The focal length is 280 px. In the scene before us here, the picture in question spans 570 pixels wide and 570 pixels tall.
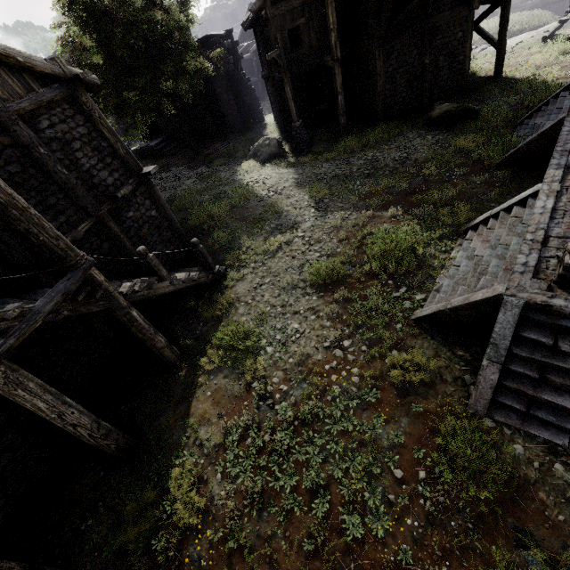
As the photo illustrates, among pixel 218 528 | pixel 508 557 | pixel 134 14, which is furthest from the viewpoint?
pixel 134 14

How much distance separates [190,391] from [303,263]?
5.37 metres

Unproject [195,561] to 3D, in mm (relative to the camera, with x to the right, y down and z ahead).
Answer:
(-1605, 4958, 5109)

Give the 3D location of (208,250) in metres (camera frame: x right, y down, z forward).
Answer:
(-3.30, -1.49, 12.36)

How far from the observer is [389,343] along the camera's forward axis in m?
6.86

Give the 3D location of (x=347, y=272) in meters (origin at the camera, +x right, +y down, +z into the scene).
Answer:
(1.98, -0.41, 9.00)

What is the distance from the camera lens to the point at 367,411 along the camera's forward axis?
5965mm

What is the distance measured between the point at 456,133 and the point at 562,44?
10.8m

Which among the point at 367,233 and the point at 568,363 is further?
the point at 367,233

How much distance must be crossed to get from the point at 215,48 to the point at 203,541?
86.7 ft

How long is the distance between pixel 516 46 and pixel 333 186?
1912cm

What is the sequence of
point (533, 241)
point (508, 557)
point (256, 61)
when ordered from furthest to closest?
point (256, 61)
point (533, 241)
point (508, 557)

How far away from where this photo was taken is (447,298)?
22.1 ft

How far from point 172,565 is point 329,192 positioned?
12.7 m

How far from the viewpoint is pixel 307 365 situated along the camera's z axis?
281 inches

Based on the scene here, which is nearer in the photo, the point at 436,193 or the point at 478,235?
the point at 478,235

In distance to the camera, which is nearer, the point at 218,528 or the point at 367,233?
the point at 218,528

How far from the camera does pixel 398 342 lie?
6820mm

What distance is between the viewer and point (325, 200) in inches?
497

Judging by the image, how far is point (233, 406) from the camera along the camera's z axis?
6.89 metres

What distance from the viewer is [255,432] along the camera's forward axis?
6.33m

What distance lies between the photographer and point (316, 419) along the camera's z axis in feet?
20.1

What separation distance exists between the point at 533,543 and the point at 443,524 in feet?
3.76
